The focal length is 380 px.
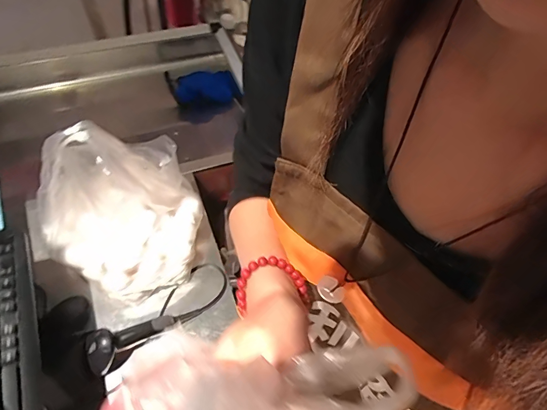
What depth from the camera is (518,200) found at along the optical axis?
18.6cm

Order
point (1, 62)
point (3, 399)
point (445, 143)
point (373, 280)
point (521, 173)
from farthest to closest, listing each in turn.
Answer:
1. point (1, 62)
2. point (3, 399)
3. point (373, 280)
4. point (445, 143)
5. point (521, 173)

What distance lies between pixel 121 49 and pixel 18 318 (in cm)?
91.2

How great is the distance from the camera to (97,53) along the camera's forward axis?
1.132 metres

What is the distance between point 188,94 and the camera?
3.749 feet

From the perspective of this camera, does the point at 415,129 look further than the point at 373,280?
No

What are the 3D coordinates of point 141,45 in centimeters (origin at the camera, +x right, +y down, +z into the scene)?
(-41.3, -50.1, 118.5)

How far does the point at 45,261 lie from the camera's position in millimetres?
747

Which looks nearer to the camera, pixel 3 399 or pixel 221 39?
pixel 3 399

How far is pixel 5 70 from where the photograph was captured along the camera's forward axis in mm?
1073

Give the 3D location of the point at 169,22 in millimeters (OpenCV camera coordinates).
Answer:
(-646, -1136, 2347)

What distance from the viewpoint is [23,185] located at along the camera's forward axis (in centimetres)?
131.6

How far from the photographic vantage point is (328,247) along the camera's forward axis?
285mm

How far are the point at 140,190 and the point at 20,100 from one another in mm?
802

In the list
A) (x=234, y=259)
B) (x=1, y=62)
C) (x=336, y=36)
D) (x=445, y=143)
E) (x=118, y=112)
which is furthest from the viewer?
(x=118, y=112)

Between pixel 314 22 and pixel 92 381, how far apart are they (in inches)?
26.91

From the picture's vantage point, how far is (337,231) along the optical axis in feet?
0.901

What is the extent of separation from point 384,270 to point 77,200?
0.599 m

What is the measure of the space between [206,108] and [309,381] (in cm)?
108.8

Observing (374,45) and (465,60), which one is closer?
(465,60)

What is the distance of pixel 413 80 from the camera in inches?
8.33

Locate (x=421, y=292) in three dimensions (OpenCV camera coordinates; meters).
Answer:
(0.094, 0.056, 0.239)

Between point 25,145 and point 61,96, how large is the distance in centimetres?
19.3
